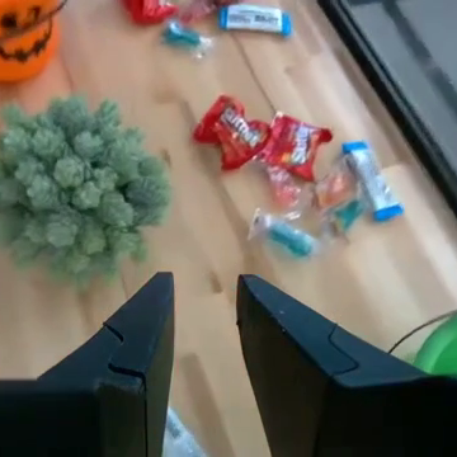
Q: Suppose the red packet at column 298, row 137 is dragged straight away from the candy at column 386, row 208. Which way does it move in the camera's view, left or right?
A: Left
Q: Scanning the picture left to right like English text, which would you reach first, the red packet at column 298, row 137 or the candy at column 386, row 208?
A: The red packet
